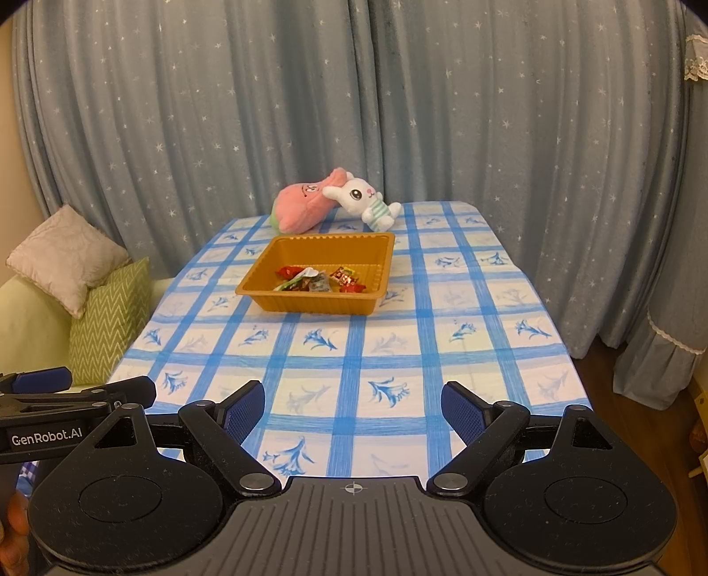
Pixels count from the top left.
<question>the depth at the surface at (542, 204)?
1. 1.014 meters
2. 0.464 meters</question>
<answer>1.</answer>
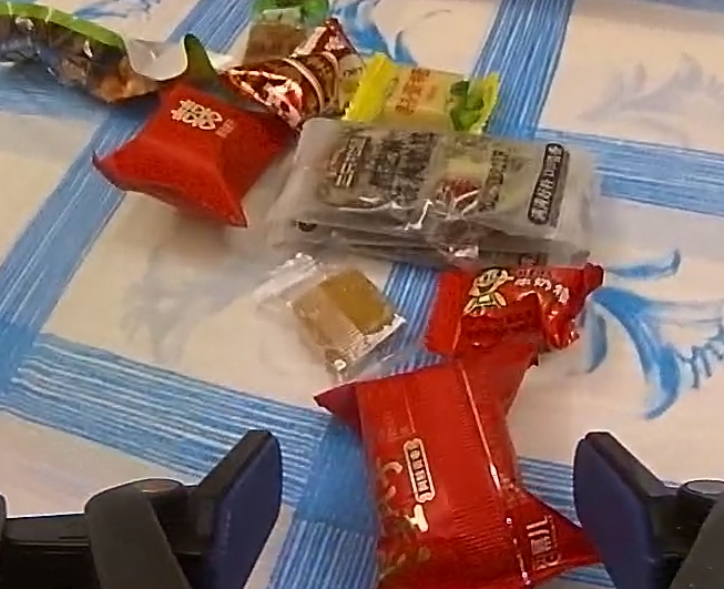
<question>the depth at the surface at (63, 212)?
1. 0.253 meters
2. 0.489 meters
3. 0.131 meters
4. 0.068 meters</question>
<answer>1.</answer>
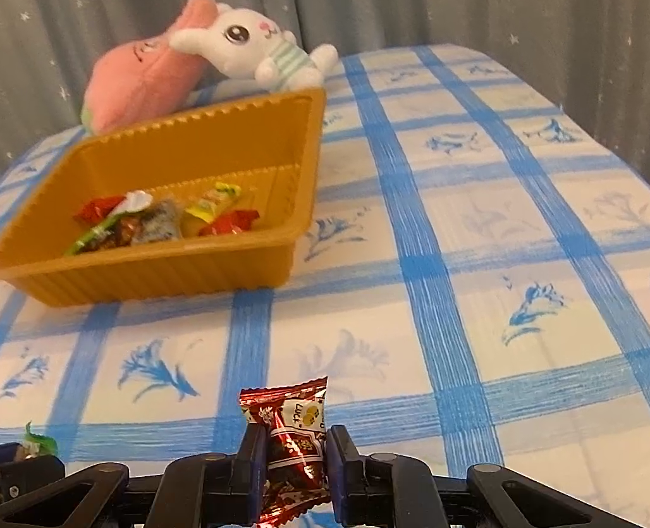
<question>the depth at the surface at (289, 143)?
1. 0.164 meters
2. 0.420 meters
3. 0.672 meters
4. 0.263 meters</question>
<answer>2.</answer>
